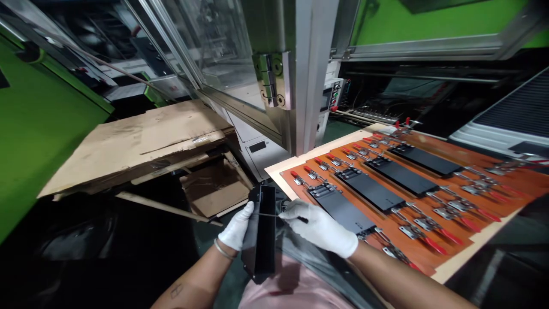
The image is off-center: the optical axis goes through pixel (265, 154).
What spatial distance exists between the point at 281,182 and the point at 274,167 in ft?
0.35

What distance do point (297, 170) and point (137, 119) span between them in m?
0.81

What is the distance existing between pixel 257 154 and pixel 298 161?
29.1cm

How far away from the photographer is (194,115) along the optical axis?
539 millimetres

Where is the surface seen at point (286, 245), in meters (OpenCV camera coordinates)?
(0.066, 0.383, 0.430)

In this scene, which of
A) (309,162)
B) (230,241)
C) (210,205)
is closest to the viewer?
(230,241)

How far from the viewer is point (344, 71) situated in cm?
143.5

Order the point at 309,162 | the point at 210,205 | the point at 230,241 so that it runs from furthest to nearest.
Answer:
the point at 210,205 → the point at 309,162 → the point at 230,241

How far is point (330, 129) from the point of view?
189.5cm

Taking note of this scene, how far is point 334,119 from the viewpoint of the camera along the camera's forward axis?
191.0cm

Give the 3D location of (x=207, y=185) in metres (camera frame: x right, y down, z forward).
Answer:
(-0.465, 0.332, 1.101)

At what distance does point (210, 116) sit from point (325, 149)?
0.58m

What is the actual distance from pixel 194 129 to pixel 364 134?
834 millimetres

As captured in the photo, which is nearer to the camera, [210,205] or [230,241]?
[230,241]

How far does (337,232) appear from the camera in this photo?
23.0 centimetres

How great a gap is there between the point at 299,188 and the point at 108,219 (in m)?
1.53

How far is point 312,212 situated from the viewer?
0.801 ft

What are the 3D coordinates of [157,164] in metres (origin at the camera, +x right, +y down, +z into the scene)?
(-0.361, 0.041, 0.452)

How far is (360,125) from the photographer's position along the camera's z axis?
68.30 inches

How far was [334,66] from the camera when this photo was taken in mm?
658

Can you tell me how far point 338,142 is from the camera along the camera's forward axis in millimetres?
733

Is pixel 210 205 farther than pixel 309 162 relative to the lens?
Yes
